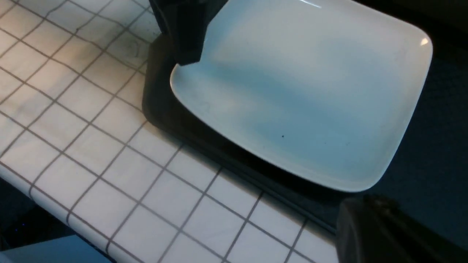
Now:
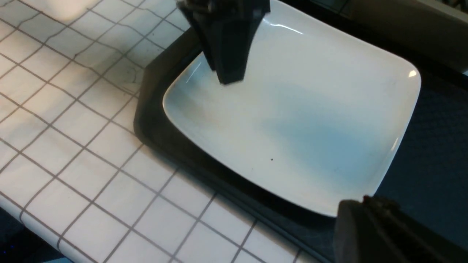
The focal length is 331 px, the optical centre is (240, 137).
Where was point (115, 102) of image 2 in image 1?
[118, 77]
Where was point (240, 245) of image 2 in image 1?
[245, 218]
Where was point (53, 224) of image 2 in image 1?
[62, 199]
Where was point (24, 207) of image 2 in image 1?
[33, 183]
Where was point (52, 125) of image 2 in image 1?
[56, 100]
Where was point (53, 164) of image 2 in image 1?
[59, 140]
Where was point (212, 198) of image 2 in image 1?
[217, 173]
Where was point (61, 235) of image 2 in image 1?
[70, 210]
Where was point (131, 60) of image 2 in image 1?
[133, 33]
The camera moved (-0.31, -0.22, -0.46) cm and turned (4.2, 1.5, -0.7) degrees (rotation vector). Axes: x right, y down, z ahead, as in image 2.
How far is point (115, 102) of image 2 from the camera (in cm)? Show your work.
Same point in image 1: (118, 77)
Lens distortion: small
With the camera's turn undone = (118, 77) rotated by (-4.2, -1.5, 0.7) degrees = (110, 100)
Disparity in x = 110 - 115 = -5 px, too small to triangulate
Estimated depth ≈ 38.5 cm
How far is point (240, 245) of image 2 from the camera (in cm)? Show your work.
Same point in image 1: (245, 218)
Lens distortion: small
With the camera's turn undone = (245, 218) rotated by (-4.2, -1.5, 0.7) degrees = (235, 244)
Disparity in x = 235 - 240 = -5 px, too small to triangulate
Estimated depth ≈ 31.7 cm
